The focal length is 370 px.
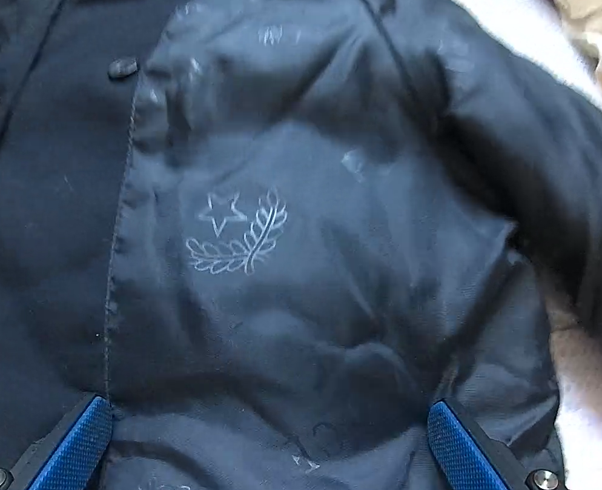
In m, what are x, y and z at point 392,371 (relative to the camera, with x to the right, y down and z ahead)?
(0.026, 0.035, 0.099)

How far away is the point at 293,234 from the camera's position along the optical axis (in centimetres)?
11.6

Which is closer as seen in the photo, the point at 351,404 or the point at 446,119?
the point at 351,404

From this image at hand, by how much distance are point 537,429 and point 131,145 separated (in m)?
0.180

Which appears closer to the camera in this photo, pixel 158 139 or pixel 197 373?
pixel 197 373

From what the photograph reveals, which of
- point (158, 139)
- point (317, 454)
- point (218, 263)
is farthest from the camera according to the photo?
point (158, 139)

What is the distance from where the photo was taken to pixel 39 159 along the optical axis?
0.413 ft

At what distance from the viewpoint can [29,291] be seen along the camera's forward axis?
0.102 m

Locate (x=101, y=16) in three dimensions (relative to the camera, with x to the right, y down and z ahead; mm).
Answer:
(-115, -145, 174)

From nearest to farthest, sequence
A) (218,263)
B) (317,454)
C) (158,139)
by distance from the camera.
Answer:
(317,454), (218,263), (158,139)

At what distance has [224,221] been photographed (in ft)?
0.387

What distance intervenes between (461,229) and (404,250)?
0.074 feet

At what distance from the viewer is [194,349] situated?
0.098m

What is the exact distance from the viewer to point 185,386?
9.4cm

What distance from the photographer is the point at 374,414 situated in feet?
0.310

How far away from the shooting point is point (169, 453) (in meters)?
0.084

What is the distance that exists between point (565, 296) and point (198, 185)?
152mm

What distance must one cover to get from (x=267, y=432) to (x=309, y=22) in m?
0.167

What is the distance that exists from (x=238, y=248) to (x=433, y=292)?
6.1 centimetres

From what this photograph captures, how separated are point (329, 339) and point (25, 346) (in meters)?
0.096

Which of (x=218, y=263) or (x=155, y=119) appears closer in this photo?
(x=218, y=263)

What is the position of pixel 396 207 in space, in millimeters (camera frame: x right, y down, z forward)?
(32, -13, 124)

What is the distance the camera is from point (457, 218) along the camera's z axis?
12.1 cm
